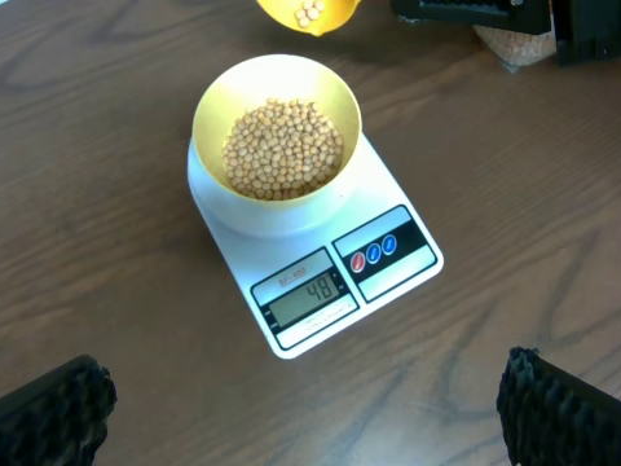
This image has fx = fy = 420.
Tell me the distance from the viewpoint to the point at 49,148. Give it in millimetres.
391
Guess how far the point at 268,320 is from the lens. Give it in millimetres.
317
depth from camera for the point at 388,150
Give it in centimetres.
38.1
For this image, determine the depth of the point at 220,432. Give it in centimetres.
31.1
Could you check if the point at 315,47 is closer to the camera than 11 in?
No.
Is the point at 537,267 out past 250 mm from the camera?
Yes.
